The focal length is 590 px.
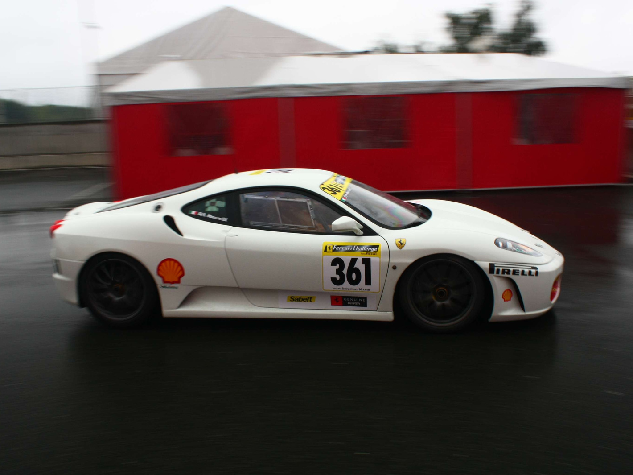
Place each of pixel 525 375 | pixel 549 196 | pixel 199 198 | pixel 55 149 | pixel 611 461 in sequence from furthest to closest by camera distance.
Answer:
pixel 55 149
pixel 549 196
pixel 199 198
pixel 525 375
pixel 611 461

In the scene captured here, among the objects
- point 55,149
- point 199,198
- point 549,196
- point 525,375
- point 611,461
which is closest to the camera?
point 611,461

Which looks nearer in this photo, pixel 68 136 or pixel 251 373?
pixel 251 373

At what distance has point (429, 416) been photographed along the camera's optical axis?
3.22 m

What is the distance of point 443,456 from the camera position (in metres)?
2.84

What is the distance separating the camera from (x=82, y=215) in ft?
16.2

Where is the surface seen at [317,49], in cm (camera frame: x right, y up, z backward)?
(3, 668, -2099)

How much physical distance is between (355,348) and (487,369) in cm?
91

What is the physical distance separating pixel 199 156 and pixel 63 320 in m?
7.24

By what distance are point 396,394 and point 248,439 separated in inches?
36.7

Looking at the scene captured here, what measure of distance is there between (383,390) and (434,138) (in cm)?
886

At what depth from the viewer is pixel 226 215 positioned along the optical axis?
180 inches

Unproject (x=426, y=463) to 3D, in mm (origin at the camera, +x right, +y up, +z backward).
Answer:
(519, -1068, -2781)

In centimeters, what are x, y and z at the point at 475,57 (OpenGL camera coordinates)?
(360, 407, -1328)

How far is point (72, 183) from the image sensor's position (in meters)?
15.5

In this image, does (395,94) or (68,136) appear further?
(68,136)

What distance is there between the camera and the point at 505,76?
38.5 ft

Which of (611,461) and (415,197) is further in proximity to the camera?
(415,197)

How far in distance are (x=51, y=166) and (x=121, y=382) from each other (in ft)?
62.3

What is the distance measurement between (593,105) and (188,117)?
8071 millimetres

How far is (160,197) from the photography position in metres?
4.90

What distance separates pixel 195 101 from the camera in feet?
37.7

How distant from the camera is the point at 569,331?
4347 mm
